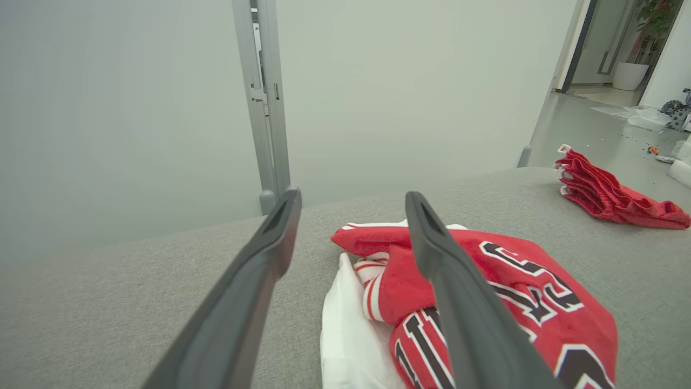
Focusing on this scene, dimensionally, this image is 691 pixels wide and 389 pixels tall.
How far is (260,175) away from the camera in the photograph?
665 mm

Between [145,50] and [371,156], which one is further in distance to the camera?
[371,156]

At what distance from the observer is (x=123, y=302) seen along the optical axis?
0.787ft

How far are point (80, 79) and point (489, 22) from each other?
3.126 feet

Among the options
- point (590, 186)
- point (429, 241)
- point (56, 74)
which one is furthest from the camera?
point (56, 74)

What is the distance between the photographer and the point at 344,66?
62.0 centimetres

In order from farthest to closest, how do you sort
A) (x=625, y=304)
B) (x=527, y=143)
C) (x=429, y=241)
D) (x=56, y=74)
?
(x=527, y=143) > (x=56, y=74) > (x=625, y=304) > (x=429, y=241)

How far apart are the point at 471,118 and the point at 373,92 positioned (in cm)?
38.0

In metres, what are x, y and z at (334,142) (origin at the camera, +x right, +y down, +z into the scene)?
(-0.030, -0.115, 0.702)

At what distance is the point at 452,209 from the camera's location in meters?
0.394

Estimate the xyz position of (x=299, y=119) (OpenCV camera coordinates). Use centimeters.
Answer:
(-11.3, -16.0, 63.9)

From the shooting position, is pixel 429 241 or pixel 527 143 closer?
pixel 429 241

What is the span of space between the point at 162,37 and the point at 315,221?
449 millimetres

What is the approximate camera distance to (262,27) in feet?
1.721

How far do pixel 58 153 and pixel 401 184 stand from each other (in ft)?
2.728

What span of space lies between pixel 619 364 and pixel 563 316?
12.8cm

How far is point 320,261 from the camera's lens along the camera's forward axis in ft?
0.955

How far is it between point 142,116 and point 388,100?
564mm

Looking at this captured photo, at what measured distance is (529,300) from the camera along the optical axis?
0.148m

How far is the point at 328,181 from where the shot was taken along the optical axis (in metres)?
0.753

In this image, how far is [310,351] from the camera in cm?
20.4

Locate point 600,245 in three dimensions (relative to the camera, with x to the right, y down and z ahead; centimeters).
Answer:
(32.4, 7.6, 32.4)

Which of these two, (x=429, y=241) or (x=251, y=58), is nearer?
(x=429, y=241)
